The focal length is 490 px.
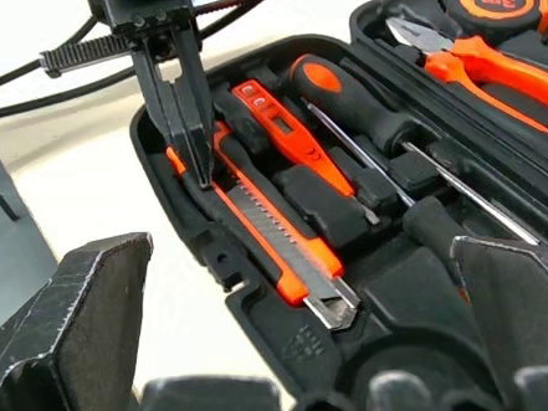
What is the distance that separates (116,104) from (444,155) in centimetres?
20.2

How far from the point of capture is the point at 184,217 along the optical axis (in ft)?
0.744

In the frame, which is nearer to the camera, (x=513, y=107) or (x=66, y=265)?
(x=66, y=265)

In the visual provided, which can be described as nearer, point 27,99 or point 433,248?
point 433,248

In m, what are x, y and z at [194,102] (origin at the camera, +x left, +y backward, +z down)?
(0.038, -0.239, -0.049)

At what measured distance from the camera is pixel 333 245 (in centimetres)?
21.6

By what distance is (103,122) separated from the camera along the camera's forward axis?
30.9 cm

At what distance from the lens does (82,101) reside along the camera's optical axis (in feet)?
1.067

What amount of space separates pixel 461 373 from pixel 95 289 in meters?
0.149

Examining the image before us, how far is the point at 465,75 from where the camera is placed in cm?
27.0

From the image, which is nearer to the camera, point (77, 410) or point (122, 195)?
point (77, 410)

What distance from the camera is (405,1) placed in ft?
1.066

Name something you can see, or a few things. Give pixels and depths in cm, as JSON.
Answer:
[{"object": "steel-shafted screwdriver", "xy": [413, 144], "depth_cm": 25.3}, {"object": "orange-and-black utility knife", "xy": [270, 231], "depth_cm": 22.1}]

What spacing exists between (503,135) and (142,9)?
0.570 feet

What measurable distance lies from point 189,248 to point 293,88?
0.395ft

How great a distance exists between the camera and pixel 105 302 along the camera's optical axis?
7.3cm

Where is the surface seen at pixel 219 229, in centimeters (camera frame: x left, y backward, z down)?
(2.4, -21.9, 1.0)

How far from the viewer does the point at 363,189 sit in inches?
9.08
